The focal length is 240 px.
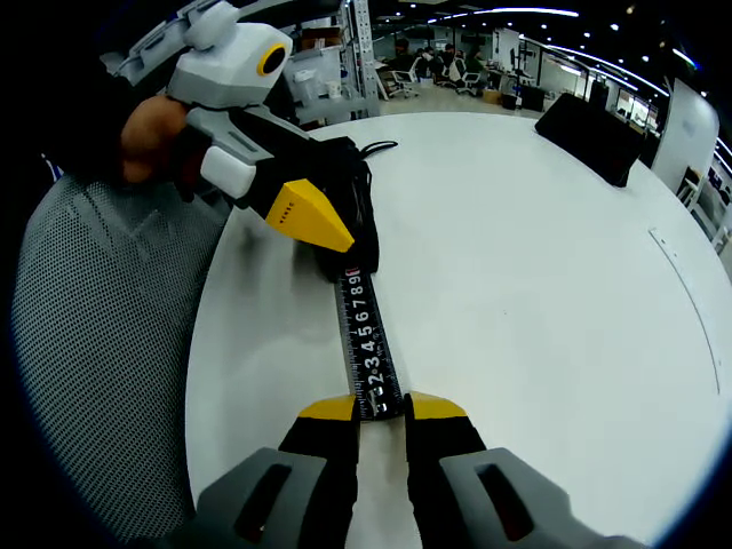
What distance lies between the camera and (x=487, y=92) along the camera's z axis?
284.2cm

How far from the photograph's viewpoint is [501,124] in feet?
1.272

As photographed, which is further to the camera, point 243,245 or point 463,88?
point 463,88

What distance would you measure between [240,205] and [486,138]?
15.37 inches

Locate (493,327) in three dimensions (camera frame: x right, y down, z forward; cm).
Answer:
(7.7, 3.0, 14.3)

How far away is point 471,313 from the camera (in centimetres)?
15.1

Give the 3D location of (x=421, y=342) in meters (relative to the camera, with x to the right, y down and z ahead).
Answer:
(0.029, 0.038, 0.144)

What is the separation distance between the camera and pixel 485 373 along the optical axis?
126 millimetres

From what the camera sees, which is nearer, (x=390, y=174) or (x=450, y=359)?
(x=450, y=359)

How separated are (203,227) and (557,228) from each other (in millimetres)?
386

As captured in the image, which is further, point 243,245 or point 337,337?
point 243,245

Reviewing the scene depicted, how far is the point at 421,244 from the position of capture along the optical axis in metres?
0.193

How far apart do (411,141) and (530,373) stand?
34.7cm

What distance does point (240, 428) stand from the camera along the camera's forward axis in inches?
4.61

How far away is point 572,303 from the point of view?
5.61 inches

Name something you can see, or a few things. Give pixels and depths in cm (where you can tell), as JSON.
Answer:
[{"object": "case", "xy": [348, 216], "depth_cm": 14.3}, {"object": "blade", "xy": [367, 343], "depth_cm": 13.0}, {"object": "grey mesh chair", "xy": [104, 343]}]

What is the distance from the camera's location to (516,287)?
158mm
